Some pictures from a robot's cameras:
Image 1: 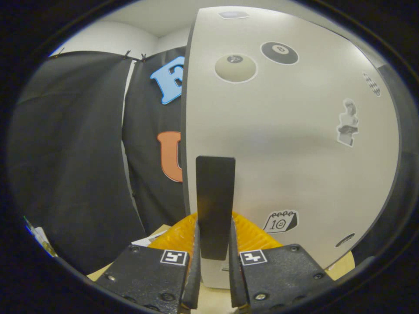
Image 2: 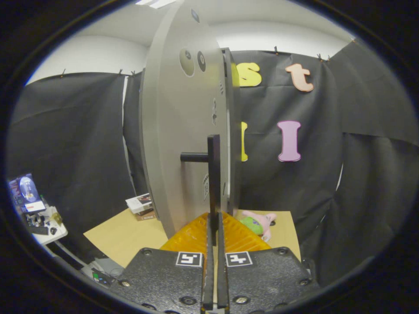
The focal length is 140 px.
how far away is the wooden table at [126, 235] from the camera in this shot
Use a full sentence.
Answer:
The camera is separated from the wooden table at [126, 235] by 59.3cm.
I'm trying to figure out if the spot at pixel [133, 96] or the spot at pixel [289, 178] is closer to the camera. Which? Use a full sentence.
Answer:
Of the spot at pixel [289, 178] and the spot at pixel [133, 96], the one nearer the lens is the spot at pixel [289, 178].
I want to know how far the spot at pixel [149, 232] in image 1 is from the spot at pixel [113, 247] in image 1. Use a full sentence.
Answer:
A straight line from the spot at pixel [149, 232] in image 1 to the spot at pixel [113, 247] in image 1 would be 33.6cm long.
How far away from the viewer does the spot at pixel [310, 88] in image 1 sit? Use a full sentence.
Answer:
The spot at pixel [310, 88] in image 1 has a depth from the camera of 11.2cm.
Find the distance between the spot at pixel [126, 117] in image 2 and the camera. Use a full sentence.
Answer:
The distance between the camera and the spot at pixel [126, 117] in image 2 comes out to 115.5cm.
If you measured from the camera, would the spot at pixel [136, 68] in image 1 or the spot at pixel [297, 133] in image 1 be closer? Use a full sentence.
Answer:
Comparing the spot at pixel [136, 68] in image 1 and the spot at pixel [297, 133] in image 1, the smaller distance from the camera belongs to the spot at pixel [297, 133] in image 1.
